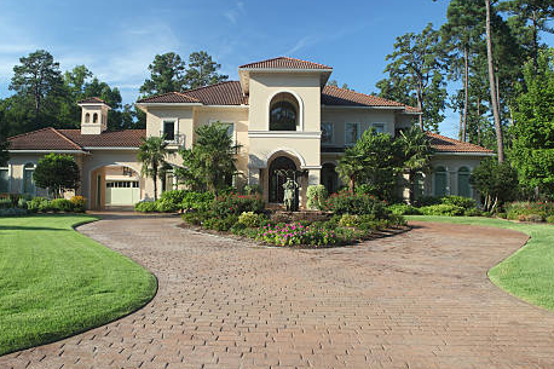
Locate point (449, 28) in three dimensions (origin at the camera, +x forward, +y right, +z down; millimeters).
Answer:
(40056, 16683, -15263)

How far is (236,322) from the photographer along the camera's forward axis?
17.2 feet

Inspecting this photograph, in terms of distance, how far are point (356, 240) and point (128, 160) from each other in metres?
20.0

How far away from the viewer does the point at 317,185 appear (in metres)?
23.5

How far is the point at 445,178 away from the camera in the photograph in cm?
2999

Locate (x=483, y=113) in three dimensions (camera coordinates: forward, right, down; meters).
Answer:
(53.74, 26.31, -9.27)

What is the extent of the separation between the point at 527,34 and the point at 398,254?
3774 centimetres

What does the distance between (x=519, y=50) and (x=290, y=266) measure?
36.4 meters

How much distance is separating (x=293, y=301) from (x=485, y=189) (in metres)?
24.5

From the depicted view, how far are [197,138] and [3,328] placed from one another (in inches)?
916

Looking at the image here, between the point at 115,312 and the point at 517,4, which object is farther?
the point at 517,4

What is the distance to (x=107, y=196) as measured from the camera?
35.6 metres

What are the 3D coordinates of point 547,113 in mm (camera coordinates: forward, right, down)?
(19572, 12394, -3335)

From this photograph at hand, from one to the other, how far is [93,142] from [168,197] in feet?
28.4

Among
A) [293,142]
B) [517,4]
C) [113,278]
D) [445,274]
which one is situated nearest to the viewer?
[113,278]

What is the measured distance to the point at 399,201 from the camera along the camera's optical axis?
27.9m

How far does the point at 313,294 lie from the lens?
6802 mm

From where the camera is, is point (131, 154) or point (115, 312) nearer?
point (115, 312)

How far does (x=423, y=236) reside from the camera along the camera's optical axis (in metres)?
14.8

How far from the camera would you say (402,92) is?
51120 mm

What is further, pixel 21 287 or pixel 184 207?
pixel 184 207

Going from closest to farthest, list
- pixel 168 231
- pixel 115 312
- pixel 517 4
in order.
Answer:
pixel 115 312, pixel 168 231, pixel 517 4

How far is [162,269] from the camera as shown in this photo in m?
8.29
